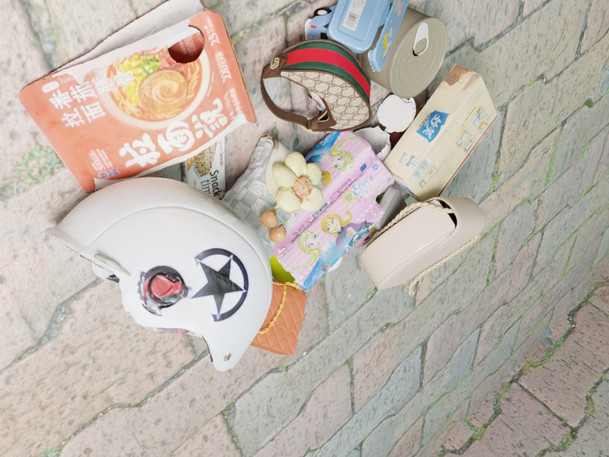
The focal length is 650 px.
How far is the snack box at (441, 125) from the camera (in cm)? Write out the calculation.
Edge pixels: (482, 77), (402, 187)
True size: about 22.7 cm
Size in pixels = sqrt((482 - 402)^2 + (187 - 77)^2) = 136 px
Distance from the camera = focal length * true size / size in pixels = 650 * 22.7 / 136 = 108.5 cm
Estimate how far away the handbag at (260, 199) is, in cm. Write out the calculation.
Edge pixels: (281, 143), (264, 249)
True size: about 14.9 cm
Size in pixels = sqrt((281 - 264)^2 + (249 - 143)^2) = 107 px
Distance from the camera = focal length * true size / size in pixels = 650 * 14.9 / 107 = 90.5 cm
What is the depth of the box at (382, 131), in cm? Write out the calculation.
Edge pixels: (414, 99), (371, 147)
True size: about 10.8 cm
Size in pixels = sqrt((414 - 371)^2 + (147 - 99)^2) = 64 px
Distance from the camera = focal length * true size / size in pixels = 650 * 10.8 / 64 = 109.7 cm
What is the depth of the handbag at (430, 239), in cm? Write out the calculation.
Edge pixels: (373, 283), (470, 199)
True size: about 22.3 cm
Size in pixels = sqrt((470 - 373)^2 + (283 - 199)^2) = 128 px
Distance from the camera = focal length * true size / size in pixels = 650 * 22.3 / 128 = 113.2 cm
